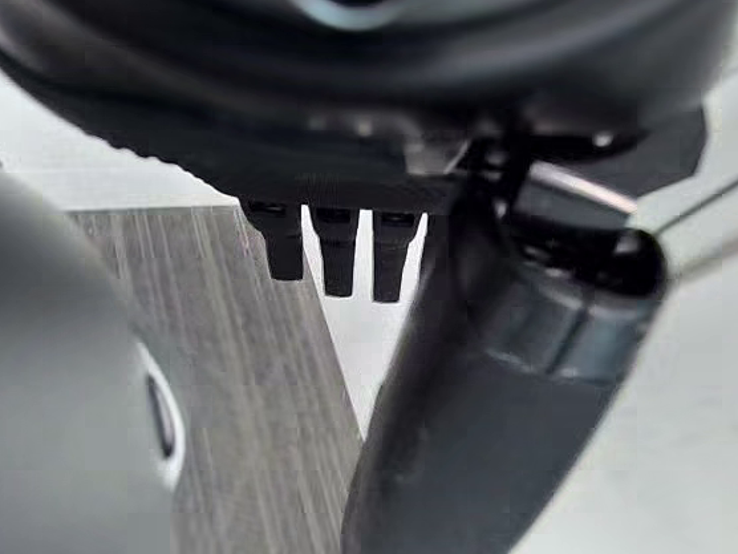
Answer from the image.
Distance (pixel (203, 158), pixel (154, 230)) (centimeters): 78.9
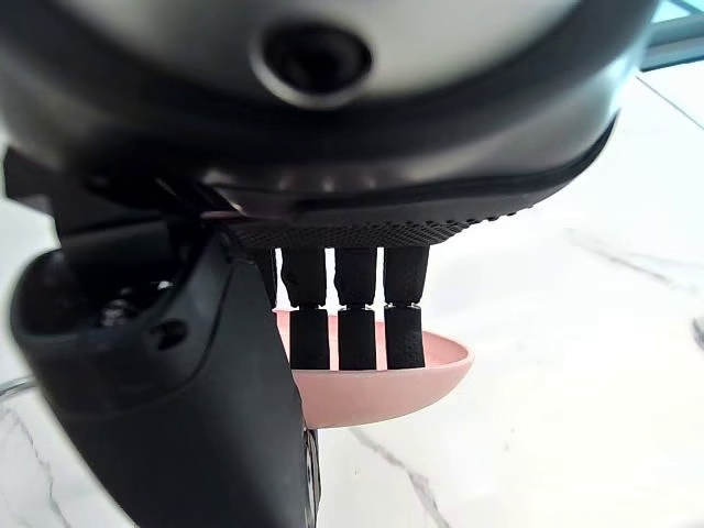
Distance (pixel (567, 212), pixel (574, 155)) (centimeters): 54.1
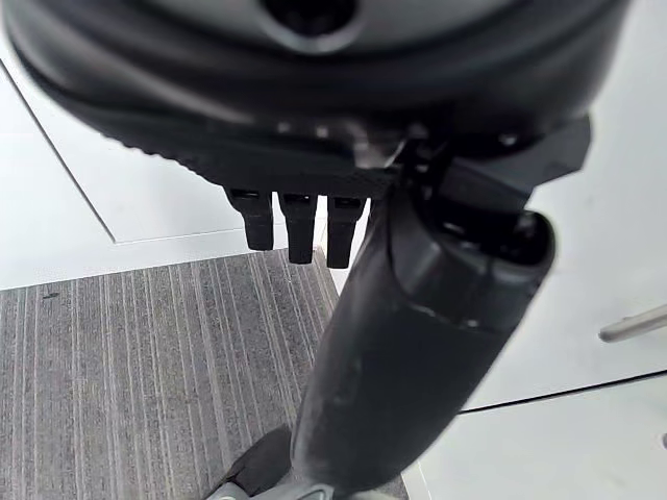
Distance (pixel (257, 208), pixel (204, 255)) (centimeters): 65.1
